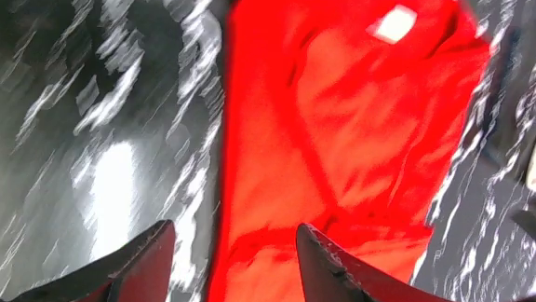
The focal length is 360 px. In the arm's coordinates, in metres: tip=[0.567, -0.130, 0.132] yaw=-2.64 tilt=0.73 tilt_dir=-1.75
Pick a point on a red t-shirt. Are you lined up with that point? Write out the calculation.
Red t-shirt: pixel (340, 131)
Spot straight below the gripper: (152, 163)
Offset right in the picture ≈ 0.151 m
Offset up in the picture ≈ 0.012 m
Picture right, in the arm's axes = (cos(yaw), sin(yaw)) = (cos(-2.64), sin(-2.64)) = (-0.877, -0.481)
Picture up, in the arm's axes = (-sin(yaw), cos(yaw)) = (0.481, -0.877)
Move = offset right × picture right + offset up × picture up = 0.151 × (-0.877, -0.481) + 0.012 × (0.481, -0.877) = (-0.127, -0.083) m
Goal = tip + move = (0.567, -0.130) + (-0.127, -0.083) = (0.440, -0.213) m
Length of the move = √((-0.127)² + (-0.083)²) = 0.152 m
Lined up (within 0.02 m)? 0.152 ≥ 0.02, so no
